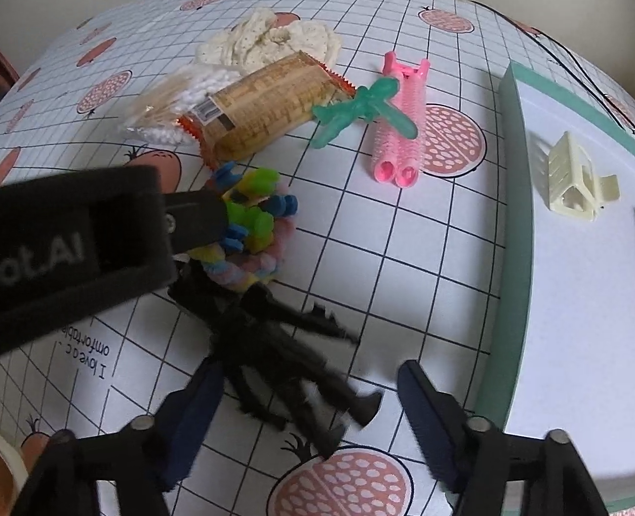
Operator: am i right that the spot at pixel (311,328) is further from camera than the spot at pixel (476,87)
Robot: No
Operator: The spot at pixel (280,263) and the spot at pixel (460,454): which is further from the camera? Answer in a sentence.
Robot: The spot at pixel (280,263) is the more distant one.
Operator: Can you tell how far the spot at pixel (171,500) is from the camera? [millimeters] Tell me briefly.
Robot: Approximately 104mm.
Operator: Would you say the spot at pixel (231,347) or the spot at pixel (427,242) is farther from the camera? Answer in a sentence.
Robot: It's the spot at pixel (427,242).
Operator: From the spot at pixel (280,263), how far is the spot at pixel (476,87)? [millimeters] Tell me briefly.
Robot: Just about 210mm.
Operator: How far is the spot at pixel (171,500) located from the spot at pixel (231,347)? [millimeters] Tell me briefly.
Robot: 96mm
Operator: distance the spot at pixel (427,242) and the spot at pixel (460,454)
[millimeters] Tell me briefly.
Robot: approx 106mm
